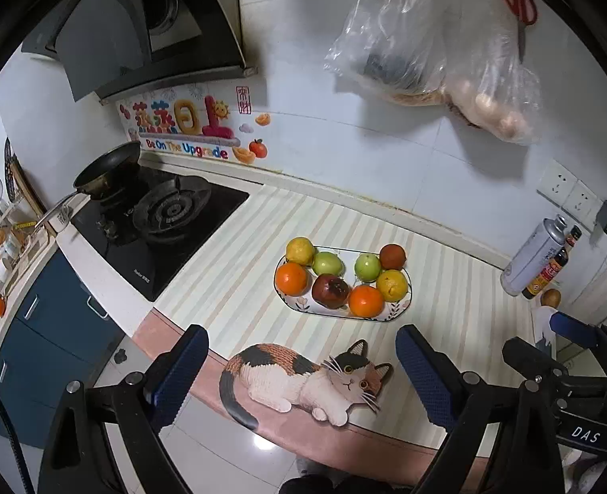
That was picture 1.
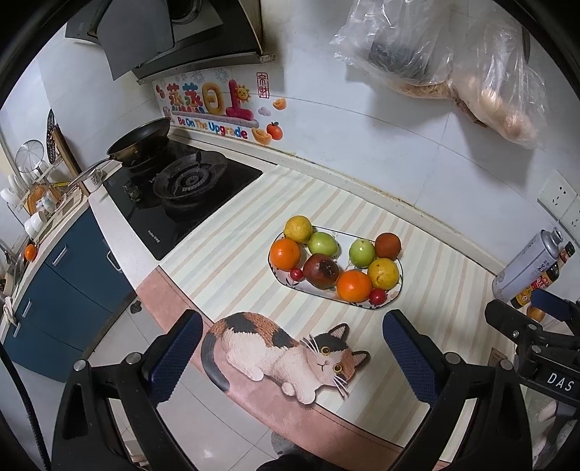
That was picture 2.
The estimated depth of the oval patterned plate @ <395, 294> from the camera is 15 inches.
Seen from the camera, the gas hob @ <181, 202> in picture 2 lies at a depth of 23 inches.
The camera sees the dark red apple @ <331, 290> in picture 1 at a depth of 16 inches.
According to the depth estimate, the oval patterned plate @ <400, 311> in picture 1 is 17 inches from the camera.
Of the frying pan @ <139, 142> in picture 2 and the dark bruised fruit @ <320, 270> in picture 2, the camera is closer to the dark bruised fruit.
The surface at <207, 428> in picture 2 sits 31 inches from the camera.
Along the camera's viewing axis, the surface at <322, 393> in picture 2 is 12 inches out.
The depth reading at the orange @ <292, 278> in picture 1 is 17 inches.
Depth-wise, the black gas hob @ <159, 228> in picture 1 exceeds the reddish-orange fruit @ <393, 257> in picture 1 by 4 inches.
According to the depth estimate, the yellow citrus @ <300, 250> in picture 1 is 18 inches from the camera.
